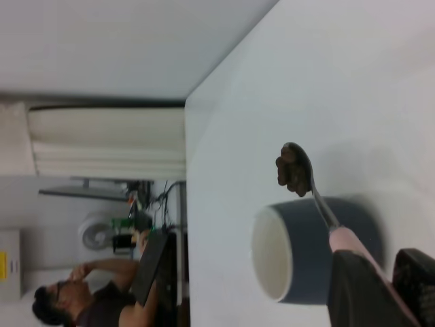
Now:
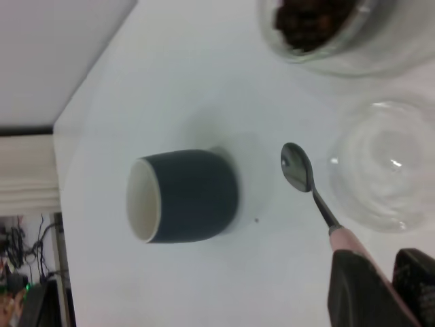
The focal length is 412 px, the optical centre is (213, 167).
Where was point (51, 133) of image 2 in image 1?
[183, 106]
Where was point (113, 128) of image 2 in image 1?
[245, 125]
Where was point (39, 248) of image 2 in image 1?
[164, 199]
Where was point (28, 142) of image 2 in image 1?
[162, 113]
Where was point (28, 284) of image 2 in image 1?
[152, 226]
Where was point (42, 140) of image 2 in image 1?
[174, 113]
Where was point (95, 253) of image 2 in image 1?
[214, 239]
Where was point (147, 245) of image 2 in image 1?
hidden
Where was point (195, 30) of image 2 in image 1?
[359, 48]
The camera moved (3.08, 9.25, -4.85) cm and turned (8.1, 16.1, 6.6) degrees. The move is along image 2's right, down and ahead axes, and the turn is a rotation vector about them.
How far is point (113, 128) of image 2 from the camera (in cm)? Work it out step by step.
Same point in image 1: (245, 125)
Lens distortion: small
Corrected for the turn = (245, 125) rotated by (-8.1, -16.1, -6.6) degrees = (126, 187)
Disparity in y = 187 − 128 = 59 px
Pixels from centre = 187 − 167 = 20 px
Depth = (focal length × move down − pixels from centre × move ahead) ÷ disparity = (412 × 9.25 − 20 × (-4.85)) ÷ 59 = (3811 − (-97)) ÷ 59 = 3908 ÷ 59 = 66.2 cm
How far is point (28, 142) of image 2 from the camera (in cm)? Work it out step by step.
Same point in image 1: (162, 113)
Lens distortion: small
Corrected for the turn = (162, 113) rotated by (-8.1, -16.1, -6.6) degrees = (35, 184)
Disparity in y = 184 − 142 = 42 px
Pixels from centre = 184 − 167 = 17 px
Depth = (focal length × move down − pixels from centre × move ahead) ÷ disparity = (412 × 9.25 − 17 × (-4.85)) ÷ 42 = (3811 − (-82.45)) ÷ 42 = 3893.45 ÷ 42 = 92.7 cm
